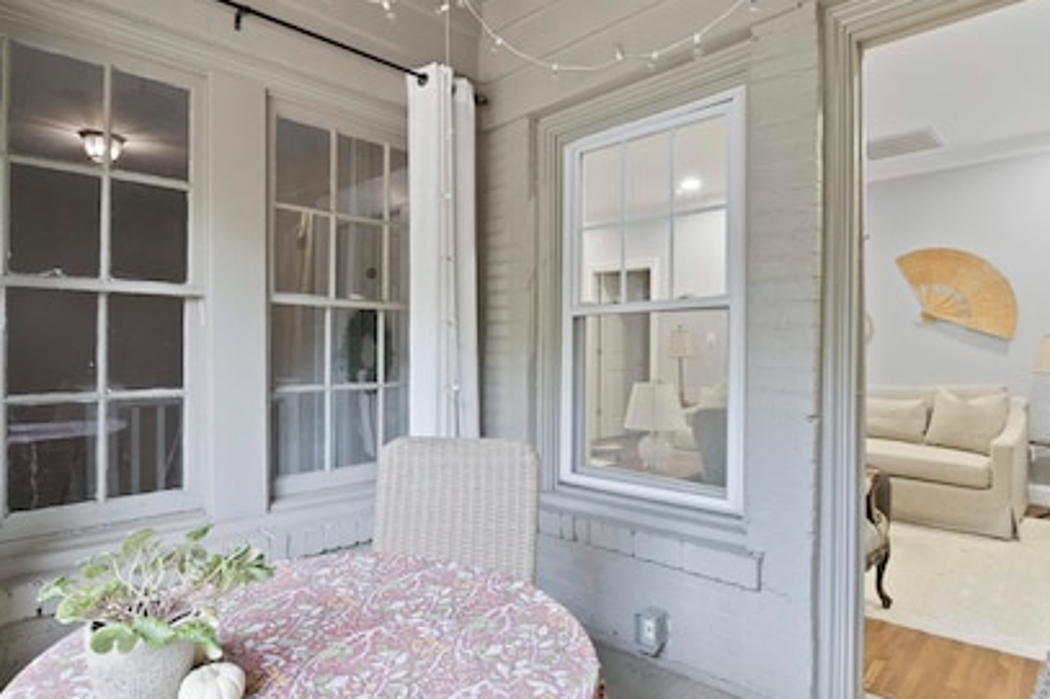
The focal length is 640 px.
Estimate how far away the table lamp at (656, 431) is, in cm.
268.2
